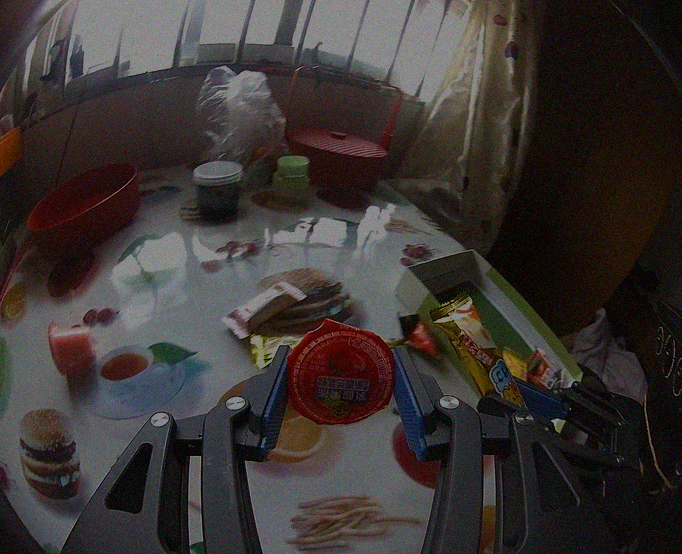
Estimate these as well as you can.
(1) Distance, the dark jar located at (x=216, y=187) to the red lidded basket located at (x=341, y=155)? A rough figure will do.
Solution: That's roughly 223 mm.
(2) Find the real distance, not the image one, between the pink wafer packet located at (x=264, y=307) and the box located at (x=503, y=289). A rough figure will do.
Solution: The distance is about 302 mm.
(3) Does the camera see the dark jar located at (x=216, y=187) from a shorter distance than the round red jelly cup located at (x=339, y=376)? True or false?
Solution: false
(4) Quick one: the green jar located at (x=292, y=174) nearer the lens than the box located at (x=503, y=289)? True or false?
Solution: false
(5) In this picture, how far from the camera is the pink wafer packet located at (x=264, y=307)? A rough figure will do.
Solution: It's about 217 mm away.
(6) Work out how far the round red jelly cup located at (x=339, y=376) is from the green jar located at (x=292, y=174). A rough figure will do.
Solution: 341 mm or so.
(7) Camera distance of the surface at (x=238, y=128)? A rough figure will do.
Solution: It's roughly 341 mm from the lens.
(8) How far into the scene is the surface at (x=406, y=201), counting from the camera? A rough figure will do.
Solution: The surface at (x=406, y=201) sits about 500 mm away.
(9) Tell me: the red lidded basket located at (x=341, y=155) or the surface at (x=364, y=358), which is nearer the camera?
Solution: Pretty sure it's the surface at (x=364, y=358).
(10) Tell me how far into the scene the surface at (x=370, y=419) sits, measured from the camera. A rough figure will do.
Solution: It's roughly 184 mm from the lens.
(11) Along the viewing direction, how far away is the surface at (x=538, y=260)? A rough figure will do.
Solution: Looks like 780 mm.
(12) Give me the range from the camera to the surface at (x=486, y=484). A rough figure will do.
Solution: Around 149 mm.
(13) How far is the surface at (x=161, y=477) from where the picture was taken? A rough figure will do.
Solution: Close to 41 mm.
